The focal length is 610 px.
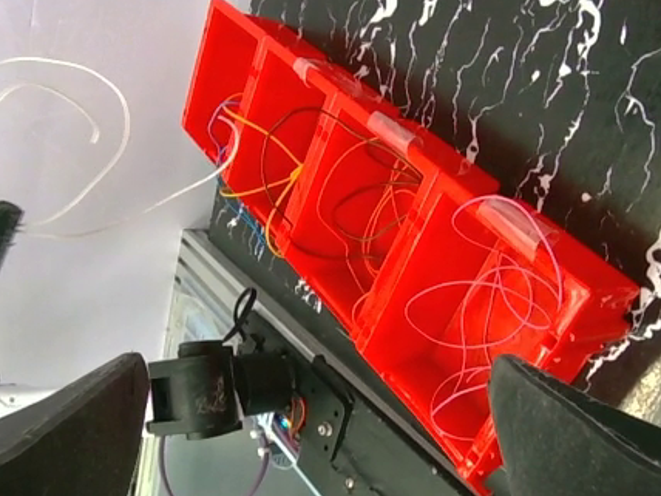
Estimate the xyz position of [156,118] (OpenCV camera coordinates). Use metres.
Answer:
(-0.218, -0.162, 0.766)

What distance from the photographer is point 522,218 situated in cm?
32.1

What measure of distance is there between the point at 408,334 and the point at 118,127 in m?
0.49

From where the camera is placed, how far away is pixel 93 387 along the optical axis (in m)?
0.12

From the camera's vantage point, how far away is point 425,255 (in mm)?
392

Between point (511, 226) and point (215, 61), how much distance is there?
16.63 inches

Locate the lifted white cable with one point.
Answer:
(27,81)

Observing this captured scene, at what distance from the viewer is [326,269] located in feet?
1.74

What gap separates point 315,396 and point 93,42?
0.47m

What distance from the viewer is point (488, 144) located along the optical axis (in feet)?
1.44

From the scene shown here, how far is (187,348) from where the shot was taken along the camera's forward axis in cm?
55.1

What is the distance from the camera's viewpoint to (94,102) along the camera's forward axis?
717mm

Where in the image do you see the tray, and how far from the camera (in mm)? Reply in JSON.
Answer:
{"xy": [581, 288], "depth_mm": 296}

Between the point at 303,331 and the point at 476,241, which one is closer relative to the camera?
the point at 476,241

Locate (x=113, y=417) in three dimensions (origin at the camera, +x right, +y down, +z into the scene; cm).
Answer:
(-4.4, 3.4, 12.0)

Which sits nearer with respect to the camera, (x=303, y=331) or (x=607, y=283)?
(x=607, y=283)

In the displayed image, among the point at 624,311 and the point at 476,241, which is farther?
the point at 476,241

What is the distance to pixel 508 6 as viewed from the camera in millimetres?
427

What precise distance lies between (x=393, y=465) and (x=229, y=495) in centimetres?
32.4
